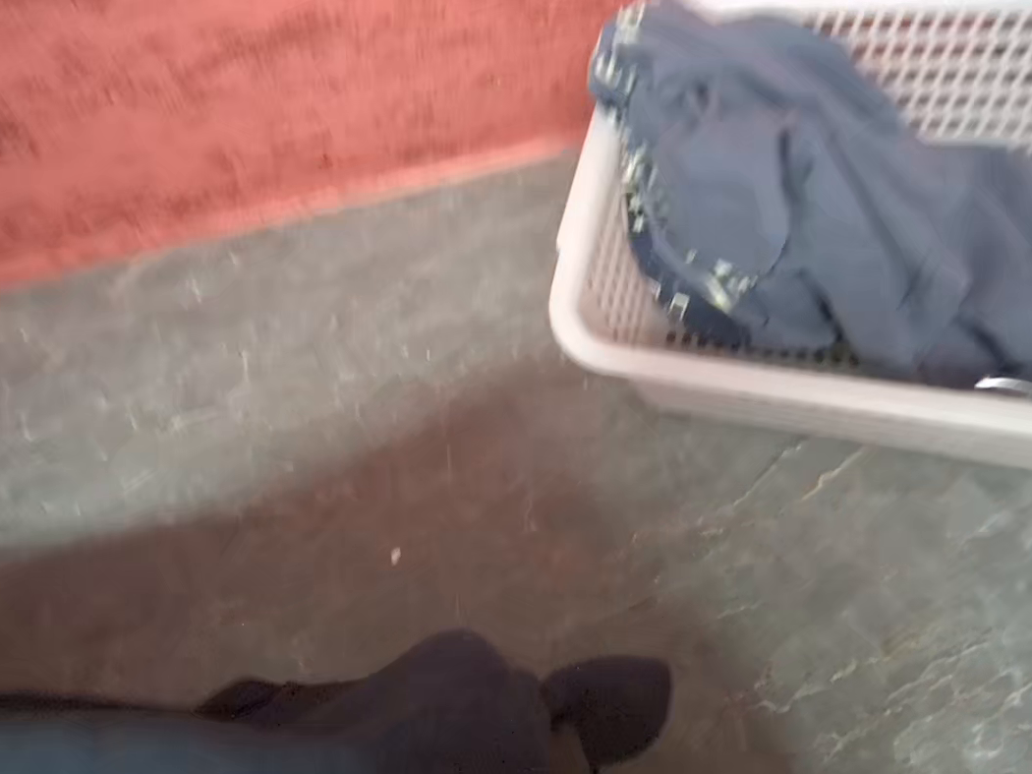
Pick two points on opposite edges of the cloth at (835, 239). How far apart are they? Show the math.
True size ≈ 13.8 cm
Edge pixels: (789, 348), (893, 104)
Size in pixels = sqrt((893 - 789)^2 + (348 - 104)^2) = 265 px
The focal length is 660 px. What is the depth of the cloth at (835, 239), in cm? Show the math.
Depth = focal length * true size / size in pixels = 660 * 13.8 / 265 = 34.4 cm
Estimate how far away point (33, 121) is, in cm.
48.1
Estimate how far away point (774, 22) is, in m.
0.351
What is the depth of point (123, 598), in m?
0.409
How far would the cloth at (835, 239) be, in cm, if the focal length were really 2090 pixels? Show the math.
Depth = focal length * true size / size in pixels = 2090 * 13.8 / 265 = 108.8 cm
